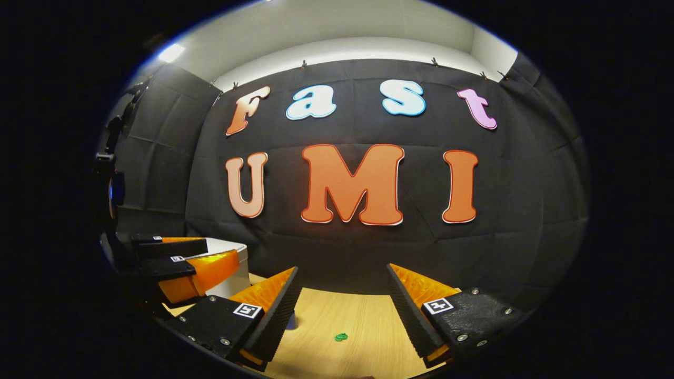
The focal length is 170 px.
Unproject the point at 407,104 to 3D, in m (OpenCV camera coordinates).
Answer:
(0.293, -0.435, 0.569)

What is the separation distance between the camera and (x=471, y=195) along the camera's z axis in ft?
1.62

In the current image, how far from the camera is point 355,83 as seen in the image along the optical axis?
62.2 centimetres

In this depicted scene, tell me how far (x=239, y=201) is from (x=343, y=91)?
72.9 centimetres

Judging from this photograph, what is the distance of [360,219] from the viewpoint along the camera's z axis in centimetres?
56.2

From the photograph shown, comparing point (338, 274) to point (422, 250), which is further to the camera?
point (338, 274)

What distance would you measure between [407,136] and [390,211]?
322 millimetres

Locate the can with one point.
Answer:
[290, 321]

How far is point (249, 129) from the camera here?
2.220ft

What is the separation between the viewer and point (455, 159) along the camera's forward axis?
509 mm

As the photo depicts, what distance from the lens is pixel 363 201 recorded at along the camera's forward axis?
0.56 metres

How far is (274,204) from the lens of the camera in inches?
24.39

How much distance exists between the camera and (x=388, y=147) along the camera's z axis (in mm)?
556

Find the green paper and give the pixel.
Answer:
[342, 337]

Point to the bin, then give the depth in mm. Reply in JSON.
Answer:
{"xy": [243, 273], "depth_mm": 425}

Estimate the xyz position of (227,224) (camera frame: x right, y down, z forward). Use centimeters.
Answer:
(-52.2, 15.9, 65.7)

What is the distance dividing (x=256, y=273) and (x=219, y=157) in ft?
2.26

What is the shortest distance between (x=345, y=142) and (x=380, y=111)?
0.22 m

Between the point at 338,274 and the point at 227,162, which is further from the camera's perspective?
the point at 227,162

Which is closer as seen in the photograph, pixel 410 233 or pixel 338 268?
pixel 410 233
